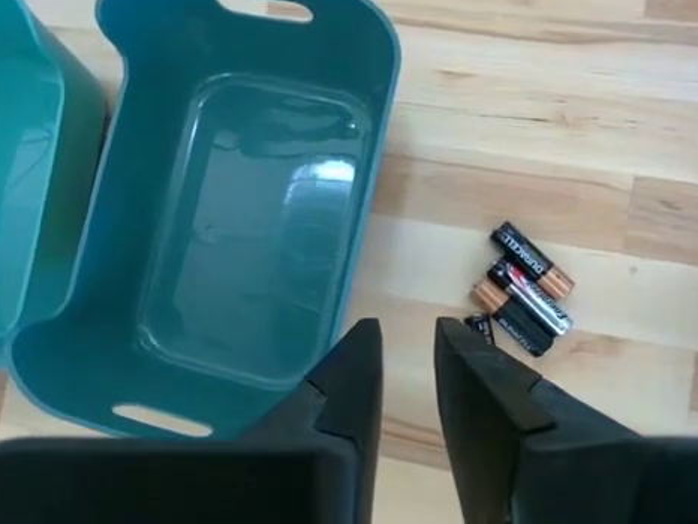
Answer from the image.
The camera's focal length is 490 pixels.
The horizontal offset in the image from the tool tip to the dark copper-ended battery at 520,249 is 74 mm to the right.
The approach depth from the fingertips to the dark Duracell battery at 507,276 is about 137 mm.
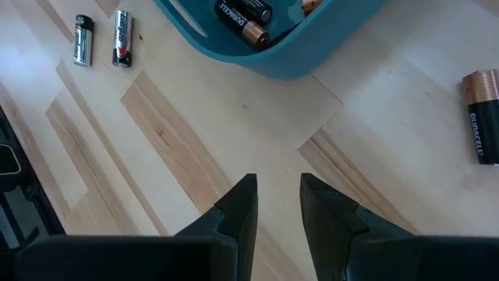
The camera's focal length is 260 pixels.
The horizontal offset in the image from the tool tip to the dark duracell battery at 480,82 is 108 mm to the right.
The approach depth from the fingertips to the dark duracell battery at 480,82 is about 38 mm.
